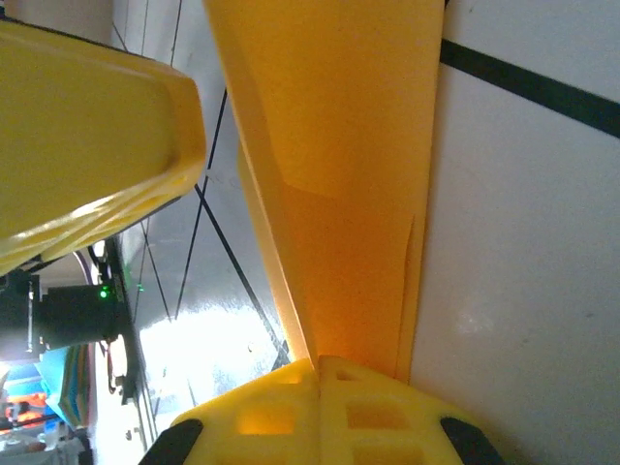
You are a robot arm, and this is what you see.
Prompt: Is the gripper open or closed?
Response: The gripper appears to be closed.

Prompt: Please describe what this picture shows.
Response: The picture shows a yellow gripper in front of an orange-yellow object with raised edges on a pale surface with dark lines, with another glossy yellow object on the left and blurred equipment with small green lights in the background.

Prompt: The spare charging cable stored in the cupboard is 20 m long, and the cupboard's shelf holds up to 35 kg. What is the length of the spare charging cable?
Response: The spare charging cable is 20 m long.

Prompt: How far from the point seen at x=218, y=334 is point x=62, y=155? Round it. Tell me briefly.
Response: Around 5 inches.

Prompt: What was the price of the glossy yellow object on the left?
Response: The price of that object cannot be determined from the photo.

